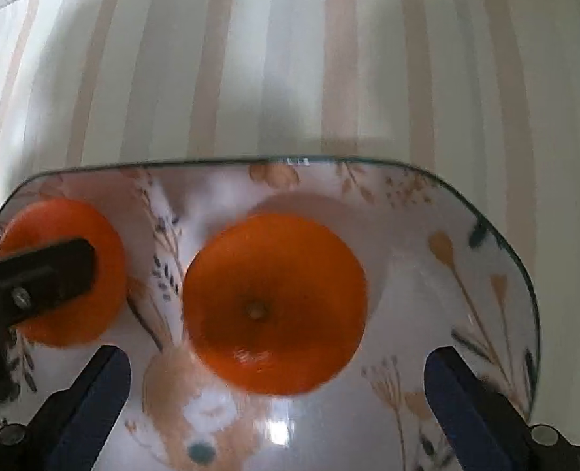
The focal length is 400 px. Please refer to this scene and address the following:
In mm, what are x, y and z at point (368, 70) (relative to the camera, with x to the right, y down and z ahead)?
(37, -76, 173)

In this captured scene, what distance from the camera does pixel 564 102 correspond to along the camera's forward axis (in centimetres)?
15.4

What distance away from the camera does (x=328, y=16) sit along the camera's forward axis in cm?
17.9

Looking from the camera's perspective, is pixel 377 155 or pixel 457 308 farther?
pixel 377 155

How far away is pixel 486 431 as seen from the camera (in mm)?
72

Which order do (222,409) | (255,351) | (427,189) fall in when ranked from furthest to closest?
(222,409), (427,189), (255,351)

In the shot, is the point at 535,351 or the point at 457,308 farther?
the point at 457,308

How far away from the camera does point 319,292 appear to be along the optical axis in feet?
0.384

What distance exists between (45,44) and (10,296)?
220 mm

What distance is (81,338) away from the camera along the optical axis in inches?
5.67

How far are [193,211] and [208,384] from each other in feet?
0.250

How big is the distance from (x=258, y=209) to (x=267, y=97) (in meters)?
0.058

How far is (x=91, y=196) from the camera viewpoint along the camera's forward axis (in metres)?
0.171

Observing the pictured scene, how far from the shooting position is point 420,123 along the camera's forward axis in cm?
16.7

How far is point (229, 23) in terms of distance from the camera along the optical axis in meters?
0.189

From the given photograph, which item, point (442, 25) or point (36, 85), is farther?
point (36, 85)

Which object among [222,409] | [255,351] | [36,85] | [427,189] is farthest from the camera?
[36,85]

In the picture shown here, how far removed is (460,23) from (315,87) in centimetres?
8.2

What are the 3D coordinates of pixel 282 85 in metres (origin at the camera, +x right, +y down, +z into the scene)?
(-0.003, -0.070, 0.180)

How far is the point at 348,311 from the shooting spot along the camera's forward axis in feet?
0.394

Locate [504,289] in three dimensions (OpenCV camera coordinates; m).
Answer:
(0.078, 0.019, 0.131)

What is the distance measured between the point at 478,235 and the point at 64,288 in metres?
0.137

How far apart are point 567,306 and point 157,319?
0.187 meters
